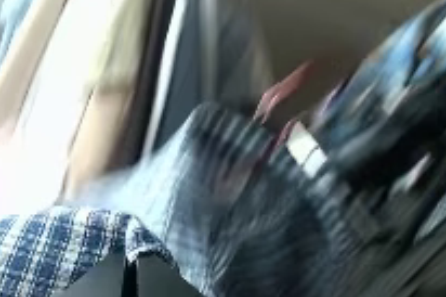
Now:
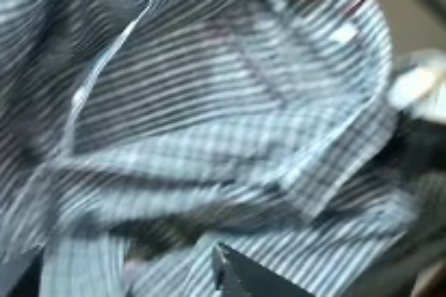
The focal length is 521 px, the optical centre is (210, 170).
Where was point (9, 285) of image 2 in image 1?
on the gripper
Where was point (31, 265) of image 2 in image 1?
on the gripper
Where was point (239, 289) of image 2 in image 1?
on the gripper
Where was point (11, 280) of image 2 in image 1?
on the gripper
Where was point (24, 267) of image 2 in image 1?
on the gripper
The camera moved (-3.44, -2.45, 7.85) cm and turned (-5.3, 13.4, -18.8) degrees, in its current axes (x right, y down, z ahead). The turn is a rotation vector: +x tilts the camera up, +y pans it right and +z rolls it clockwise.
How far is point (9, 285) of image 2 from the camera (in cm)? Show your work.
In image 1: it moves with the camera, so can't triangulate
Estimated depth: about 12.7 cm
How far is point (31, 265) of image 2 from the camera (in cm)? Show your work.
In image 1: it moves with the camera, so can't triangulate
Estimated depth: about 14.2 cm
